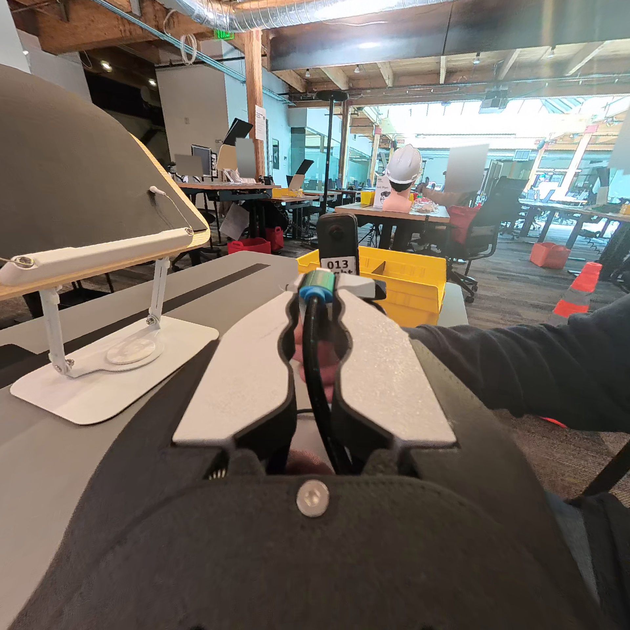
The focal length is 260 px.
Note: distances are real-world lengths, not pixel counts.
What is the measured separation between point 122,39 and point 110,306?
6.365 metres

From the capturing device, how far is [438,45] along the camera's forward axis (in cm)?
322.5

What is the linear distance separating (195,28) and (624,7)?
5.177 meters

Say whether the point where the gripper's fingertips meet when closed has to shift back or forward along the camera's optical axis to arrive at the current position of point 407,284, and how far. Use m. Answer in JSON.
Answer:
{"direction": "forward", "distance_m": 0.321}

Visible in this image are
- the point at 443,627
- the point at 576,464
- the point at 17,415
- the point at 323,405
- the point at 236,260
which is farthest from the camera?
the point at 576,464

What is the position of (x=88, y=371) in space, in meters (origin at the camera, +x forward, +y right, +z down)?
(0.357, -0.306, 0.077)

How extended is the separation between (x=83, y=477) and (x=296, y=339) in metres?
0.232

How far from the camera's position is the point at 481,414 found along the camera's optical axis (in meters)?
0.068

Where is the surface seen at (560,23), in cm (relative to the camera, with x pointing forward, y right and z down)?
(282.2, 262.6, -311.6)

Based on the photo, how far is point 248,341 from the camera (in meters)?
0.093

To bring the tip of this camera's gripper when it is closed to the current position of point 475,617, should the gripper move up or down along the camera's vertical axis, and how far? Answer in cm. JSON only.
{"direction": "down", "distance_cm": 5.3}

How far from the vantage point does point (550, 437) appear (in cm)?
115.3

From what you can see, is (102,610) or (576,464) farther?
(576,464)

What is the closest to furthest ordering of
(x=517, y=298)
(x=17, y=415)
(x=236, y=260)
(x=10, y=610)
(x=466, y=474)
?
(x=466, y=474) < (x=10, y=610) < (x=17, y=415) < (x=236, y=260) < (x=517, y=298)

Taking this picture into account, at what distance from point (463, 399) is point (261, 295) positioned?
59.3 cm

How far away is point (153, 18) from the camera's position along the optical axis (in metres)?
3.951

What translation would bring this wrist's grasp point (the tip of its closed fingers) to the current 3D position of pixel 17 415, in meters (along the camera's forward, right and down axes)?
(0.157, -0.338, 0.124)

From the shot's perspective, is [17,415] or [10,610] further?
[17,415]

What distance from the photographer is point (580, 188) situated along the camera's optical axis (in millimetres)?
4994

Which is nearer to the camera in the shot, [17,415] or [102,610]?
[102,610]

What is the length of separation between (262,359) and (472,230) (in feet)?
8.618

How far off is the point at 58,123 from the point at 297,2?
4301 mm

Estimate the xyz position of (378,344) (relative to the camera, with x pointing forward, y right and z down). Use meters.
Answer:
(0.091, 0.022, 0.010)

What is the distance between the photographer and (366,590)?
3.9cm

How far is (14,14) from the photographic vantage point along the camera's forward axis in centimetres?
434.1

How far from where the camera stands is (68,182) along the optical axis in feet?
1.016

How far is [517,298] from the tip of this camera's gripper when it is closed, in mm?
3253
